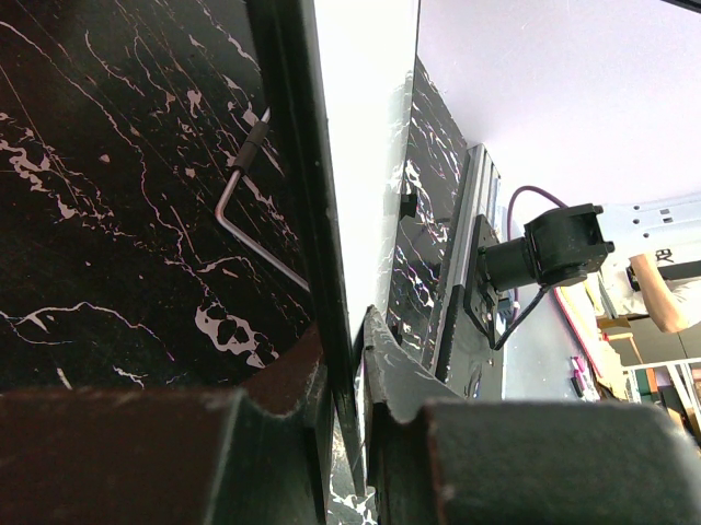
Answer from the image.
i need the depth for the point at column 494, row 124
Give it in cm.
75.2

i need the depth for the point at column 563, row 173
Give it in cm.
78.4

i need the depth for the point at column 277, row 322
Give it in cm.
27.4

i need the depth for the point at column 300, row 214
Give it in cm.
6.5

i need the depth for the point at column 181, row 126
Give it in cm.
26.0

